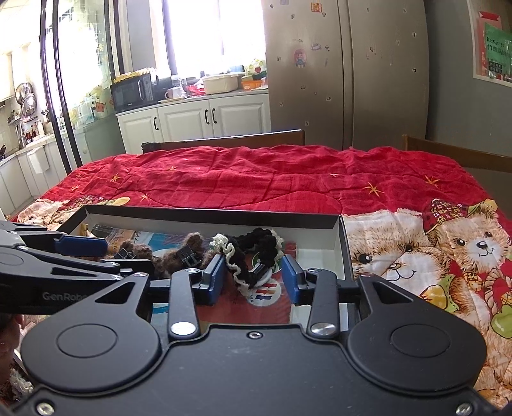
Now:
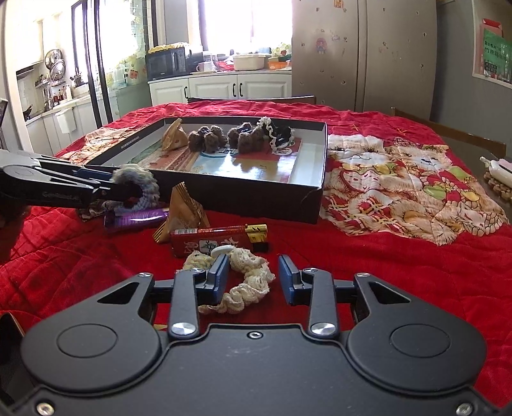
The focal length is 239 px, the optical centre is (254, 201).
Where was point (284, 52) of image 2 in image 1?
[258, 69]
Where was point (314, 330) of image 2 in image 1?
on the gripper
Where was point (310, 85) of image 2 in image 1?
[291, 105]
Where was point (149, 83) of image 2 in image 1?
[117, 116]
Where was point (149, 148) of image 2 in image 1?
hidden
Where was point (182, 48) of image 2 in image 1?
[148, 74]
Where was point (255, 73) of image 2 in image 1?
[228, 96]
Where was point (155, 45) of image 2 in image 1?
[121, 73]
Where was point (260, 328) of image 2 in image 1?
on the gripper
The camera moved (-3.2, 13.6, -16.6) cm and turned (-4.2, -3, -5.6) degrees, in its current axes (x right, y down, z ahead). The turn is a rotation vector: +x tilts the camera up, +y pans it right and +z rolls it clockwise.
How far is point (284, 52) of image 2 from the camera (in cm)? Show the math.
Same point in image 1: (258, 69)
Lens distortion: too large to triangulate
Depth by eye ≈ 167.5 cm
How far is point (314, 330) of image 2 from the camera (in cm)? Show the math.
Same point in image 1: it moves with the camera, so can't triangulate
Depth by eye ≈ 5.5 cm
